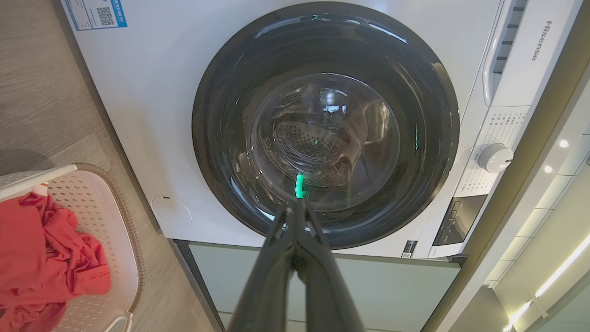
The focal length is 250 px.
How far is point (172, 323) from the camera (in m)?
0.811
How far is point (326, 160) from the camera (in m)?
0.513
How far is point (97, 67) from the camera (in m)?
0.458
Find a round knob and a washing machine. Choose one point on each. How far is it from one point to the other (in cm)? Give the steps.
Round knob: at (495, 158), depth ≈ 42.2 cm
Washing machine: at (365, 97), depth ≈ 42.5 cm
Offset across the image ≈ 25.1 cm
Depth offset = 42.5 - 42.2 = 0.3 cm
Total distance = √(offset across the image² + depth offset²) = √(25.1² + 0.3²) = 25.1 cm
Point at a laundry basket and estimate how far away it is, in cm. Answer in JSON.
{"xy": [82, 189], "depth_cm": 39.5}
